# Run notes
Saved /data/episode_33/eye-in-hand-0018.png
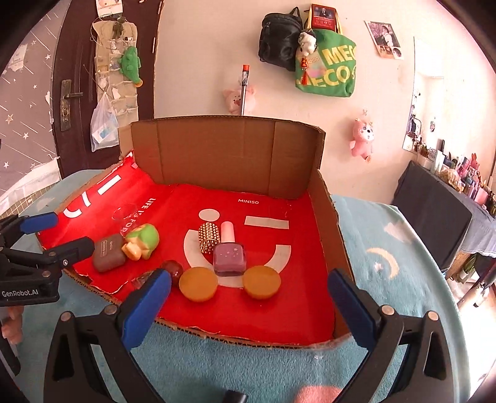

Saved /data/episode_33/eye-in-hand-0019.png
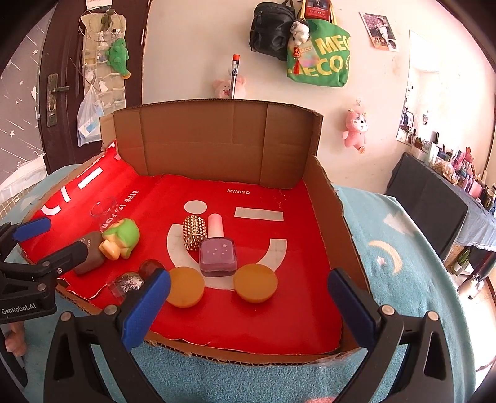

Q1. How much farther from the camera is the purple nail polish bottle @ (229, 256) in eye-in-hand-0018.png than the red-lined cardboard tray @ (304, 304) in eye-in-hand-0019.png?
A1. 0.047 m.

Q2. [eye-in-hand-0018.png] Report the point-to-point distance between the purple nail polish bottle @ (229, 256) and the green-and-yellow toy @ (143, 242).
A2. 0.096 m.

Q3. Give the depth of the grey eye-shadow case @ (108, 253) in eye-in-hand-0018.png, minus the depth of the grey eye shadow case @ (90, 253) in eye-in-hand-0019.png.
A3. 0.032 m.

